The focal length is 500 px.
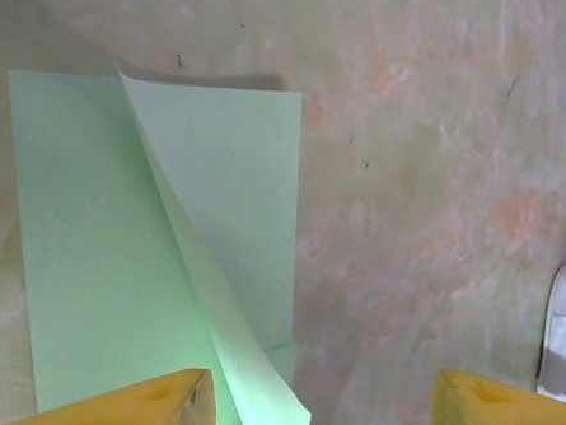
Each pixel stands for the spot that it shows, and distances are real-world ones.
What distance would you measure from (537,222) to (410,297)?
0.203 metres

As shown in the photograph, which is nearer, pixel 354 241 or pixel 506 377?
pixel 354 241

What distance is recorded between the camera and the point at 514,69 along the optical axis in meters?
0.345

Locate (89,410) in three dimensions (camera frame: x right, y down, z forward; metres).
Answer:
(-0.028, 0.029, 0.076)

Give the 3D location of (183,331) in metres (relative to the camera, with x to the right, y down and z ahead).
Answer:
(-0.034, 0.041, 0.174)

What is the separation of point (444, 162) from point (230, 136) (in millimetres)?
158

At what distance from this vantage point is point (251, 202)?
189mm

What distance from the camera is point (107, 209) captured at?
0.151 m

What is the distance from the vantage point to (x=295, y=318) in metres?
0.213

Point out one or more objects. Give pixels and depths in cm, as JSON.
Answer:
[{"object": "pinched paper", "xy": [102, 260], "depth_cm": 15.1}]

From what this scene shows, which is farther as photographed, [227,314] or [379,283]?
[379,283]

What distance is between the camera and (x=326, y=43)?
207mm

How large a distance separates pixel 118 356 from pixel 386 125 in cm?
15.9

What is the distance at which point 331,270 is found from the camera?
226 millimetres

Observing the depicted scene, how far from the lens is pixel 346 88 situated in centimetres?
22.0

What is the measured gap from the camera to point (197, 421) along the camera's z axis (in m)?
0.086

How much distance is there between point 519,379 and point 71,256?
413 millimetres

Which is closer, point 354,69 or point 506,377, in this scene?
point 354,69
